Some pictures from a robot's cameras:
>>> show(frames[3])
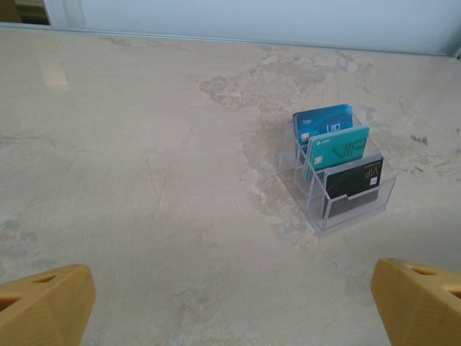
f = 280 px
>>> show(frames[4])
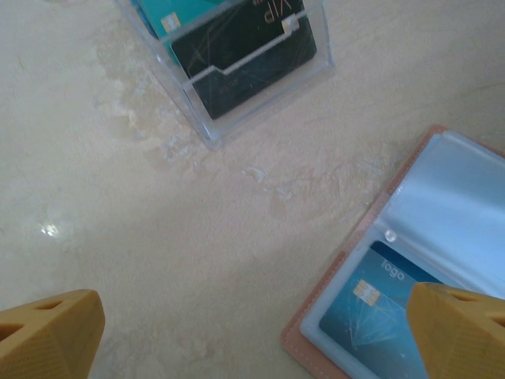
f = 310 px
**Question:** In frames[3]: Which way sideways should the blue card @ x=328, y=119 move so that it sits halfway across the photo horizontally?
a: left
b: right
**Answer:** a

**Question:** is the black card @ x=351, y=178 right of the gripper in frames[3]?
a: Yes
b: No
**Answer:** a

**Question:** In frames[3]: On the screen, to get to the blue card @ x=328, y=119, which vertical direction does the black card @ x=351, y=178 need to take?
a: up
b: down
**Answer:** a

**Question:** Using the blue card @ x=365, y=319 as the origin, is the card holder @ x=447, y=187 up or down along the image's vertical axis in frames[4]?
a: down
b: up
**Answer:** b

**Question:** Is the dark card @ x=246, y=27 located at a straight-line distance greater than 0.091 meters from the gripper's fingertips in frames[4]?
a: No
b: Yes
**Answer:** b

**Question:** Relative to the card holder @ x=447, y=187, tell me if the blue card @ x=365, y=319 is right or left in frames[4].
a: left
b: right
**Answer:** a

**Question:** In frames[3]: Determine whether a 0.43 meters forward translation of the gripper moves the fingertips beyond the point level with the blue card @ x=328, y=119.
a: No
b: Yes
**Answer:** b

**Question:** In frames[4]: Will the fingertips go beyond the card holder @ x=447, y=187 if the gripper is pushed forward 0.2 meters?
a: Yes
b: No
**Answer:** a

